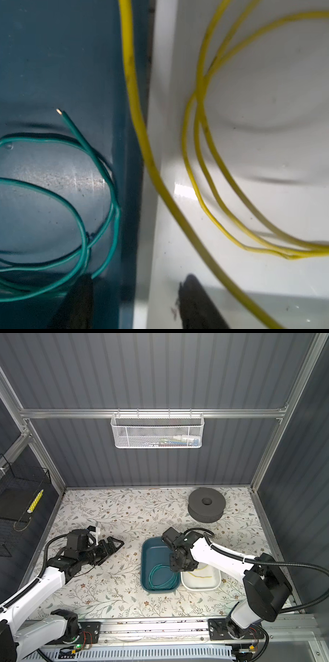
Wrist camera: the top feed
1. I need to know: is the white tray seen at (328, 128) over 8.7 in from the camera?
Nope
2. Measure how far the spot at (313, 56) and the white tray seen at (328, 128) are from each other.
Around 3.9 cm
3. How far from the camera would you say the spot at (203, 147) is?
Around 14.6 cm
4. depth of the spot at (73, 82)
Around 12.8 cm
